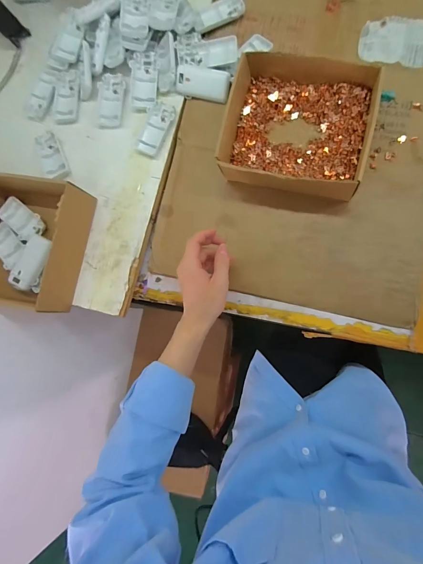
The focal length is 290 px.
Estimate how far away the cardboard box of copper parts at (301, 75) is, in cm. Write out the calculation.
Edge pixels: (225, 109), (373, 135)
Real size ≈ 23.1 cm
Size in pixels = √((373 - 225)² + (135 - 109)²) = 150 px
Depth = focal length · real size / size in pixels = 290 · 23.1 / 150 = 44.7 cm
